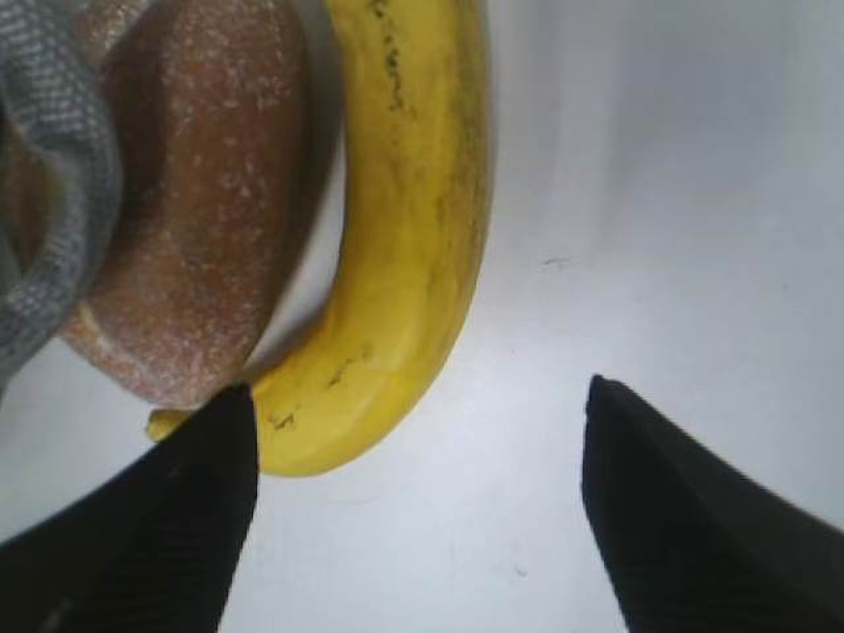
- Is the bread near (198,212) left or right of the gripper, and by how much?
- 55 mm left
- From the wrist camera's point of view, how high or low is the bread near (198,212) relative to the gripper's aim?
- 23 mm up
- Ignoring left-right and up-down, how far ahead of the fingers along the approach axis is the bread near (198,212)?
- ~61 mm
